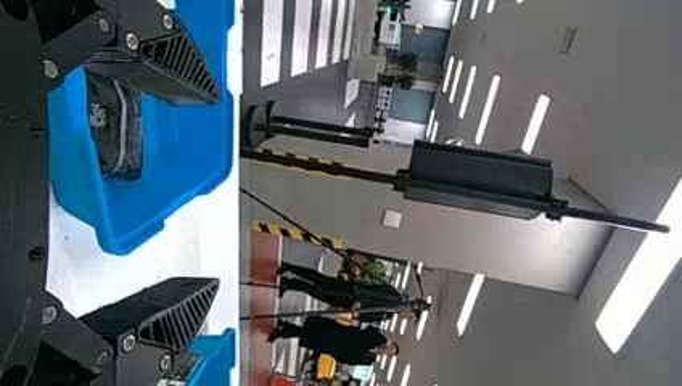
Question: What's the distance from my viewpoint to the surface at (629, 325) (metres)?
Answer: 2.11 metres.

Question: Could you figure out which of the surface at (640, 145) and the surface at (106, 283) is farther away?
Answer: The surface at (640, 145).

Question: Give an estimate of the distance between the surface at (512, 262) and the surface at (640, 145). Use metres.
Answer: 1.19 metres.

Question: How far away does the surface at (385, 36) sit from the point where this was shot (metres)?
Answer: 8.79 metres.

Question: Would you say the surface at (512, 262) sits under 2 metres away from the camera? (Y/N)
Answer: N.

